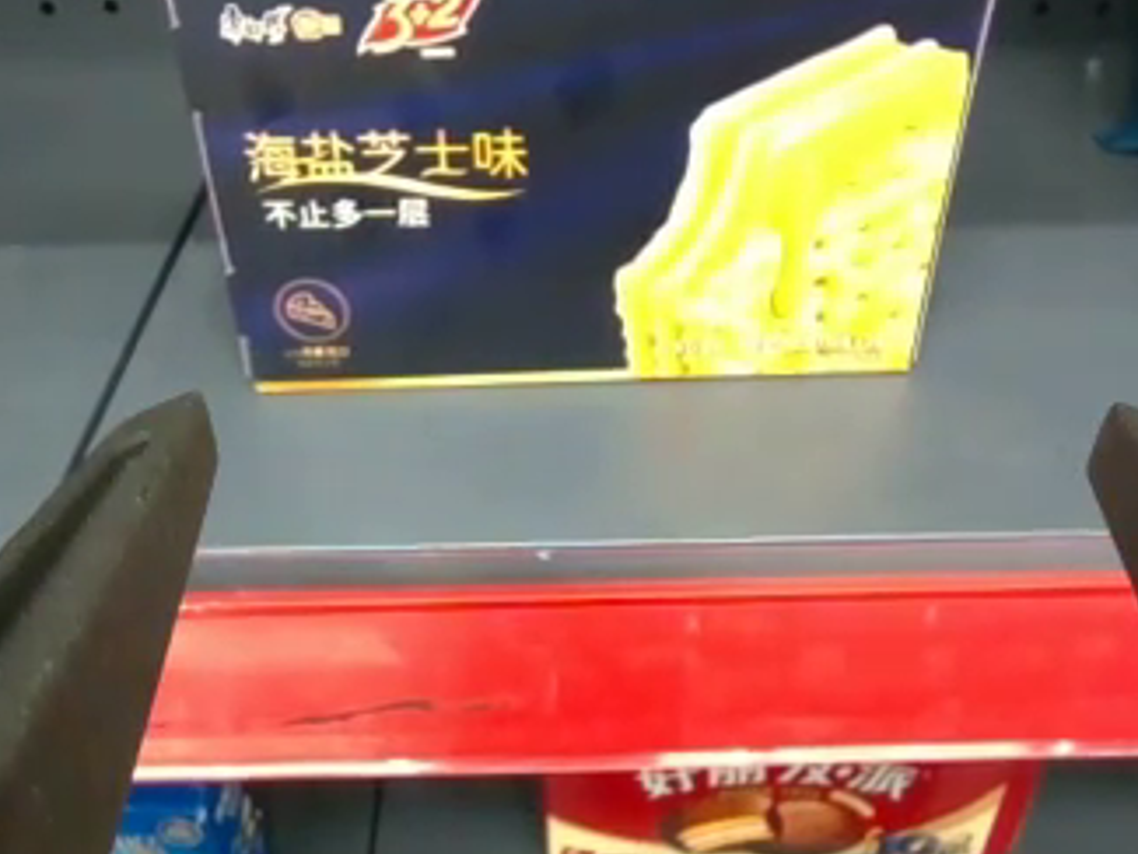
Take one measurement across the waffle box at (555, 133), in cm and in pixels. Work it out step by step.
Actual span ≈ 20.4 cm
Endpoints: (202, 142), (965, 123)
Apparent span = √((965 − 202)² + (142 − 123)²) = 763 px
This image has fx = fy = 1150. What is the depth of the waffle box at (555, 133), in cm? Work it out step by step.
Depth = focal length × actual span / apparent span = 1150 × 20.4 / 763 = 30.7 cm
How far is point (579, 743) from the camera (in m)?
0.30
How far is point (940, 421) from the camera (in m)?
0.32
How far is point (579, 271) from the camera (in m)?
0.33
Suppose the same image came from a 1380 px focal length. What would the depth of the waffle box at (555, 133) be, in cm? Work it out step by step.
Depth = focal length × actual span / apparent span = 1380 × 20.4 / 763 = 36.9 cm
